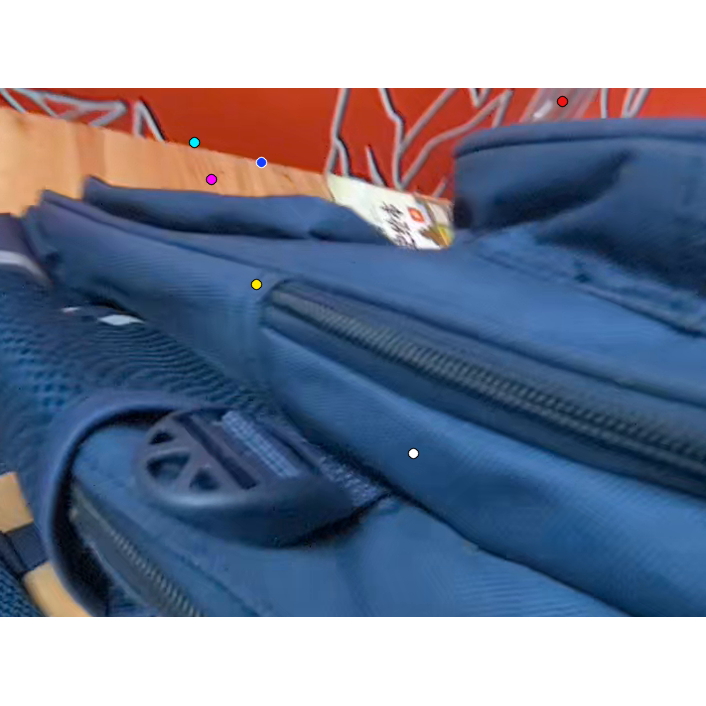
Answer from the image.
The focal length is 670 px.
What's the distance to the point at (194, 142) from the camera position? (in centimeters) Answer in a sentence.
The distance from the camera to the point at (194, 142) is 63.7 cm.
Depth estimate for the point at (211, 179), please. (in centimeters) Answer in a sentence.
The estimated depth of the point at (211, 179) from the camera is 55.7 cm.
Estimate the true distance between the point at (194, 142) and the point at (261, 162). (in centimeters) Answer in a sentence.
The point at (261, 162) lies at a distance from the point at (194, 142) of about 7.5 cm.
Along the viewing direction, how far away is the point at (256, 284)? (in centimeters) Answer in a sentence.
Looking through the camera, the point at (256, 284) is about 18.0 cm away.
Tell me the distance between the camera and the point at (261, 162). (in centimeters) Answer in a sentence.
The estimated depth of the point at (261, 162) from the camera is 61.7 cm.
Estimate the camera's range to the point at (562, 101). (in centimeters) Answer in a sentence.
The picture puts the point at (562, 101) at a depth of 74.5 cm.
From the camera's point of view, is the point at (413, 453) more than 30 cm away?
No.
